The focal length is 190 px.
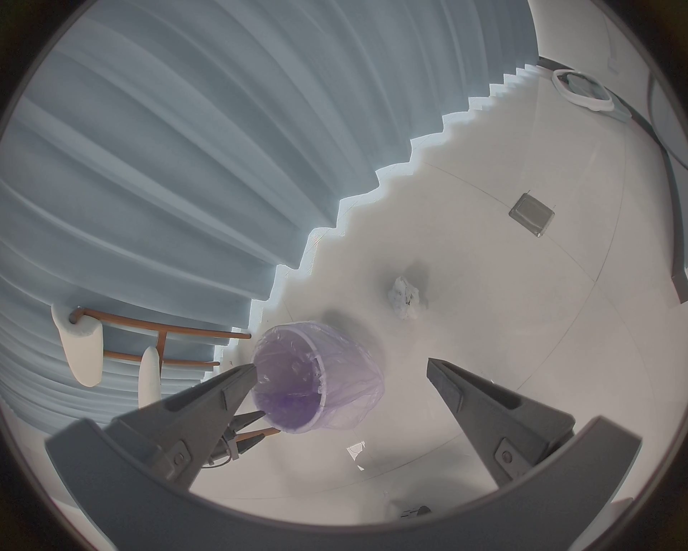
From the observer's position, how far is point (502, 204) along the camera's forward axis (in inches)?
17.45

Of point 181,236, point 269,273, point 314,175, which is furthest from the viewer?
point 269,273

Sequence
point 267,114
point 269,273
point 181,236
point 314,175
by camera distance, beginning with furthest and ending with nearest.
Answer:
point 269,273, point 314,175, point 181,236, point 267,114

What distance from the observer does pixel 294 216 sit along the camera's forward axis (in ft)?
2.161

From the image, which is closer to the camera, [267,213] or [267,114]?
[267,114]

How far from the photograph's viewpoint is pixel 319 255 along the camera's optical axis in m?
0.745

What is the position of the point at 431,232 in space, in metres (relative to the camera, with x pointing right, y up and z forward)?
(0.275, 0.136, 0.540)

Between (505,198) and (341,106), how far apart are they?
0.568 m

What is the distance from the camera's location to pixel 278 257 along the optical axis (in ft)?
2.092

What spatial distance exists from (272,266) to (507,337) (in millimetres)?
848

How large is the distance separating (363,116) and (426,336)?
685mm

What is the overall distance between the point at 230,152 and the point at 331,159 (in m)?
0.312

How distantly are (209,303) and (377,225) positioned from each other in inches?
28.26

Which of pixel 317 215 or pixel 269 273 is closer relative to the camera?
pixel 317 215

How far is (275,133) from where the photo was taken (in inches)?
16.27

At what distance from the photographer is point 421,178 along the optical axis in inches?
24.40

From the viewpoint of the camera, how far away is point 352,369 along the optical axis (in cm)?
34.7

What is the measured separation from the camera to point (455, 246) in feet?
1.602

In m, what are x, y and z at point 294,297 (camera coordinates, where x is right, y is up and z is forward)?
(-0.203, -0.087, 0.743)

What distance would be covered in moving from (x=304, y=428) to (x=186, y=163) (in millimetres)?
651

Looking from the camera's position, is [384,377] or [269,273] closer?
[384,377]

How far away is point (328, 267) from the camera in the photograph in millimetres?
701

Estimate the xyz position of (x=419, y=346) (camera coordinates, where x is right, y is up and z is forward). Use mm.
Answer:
(202, -188, 455)
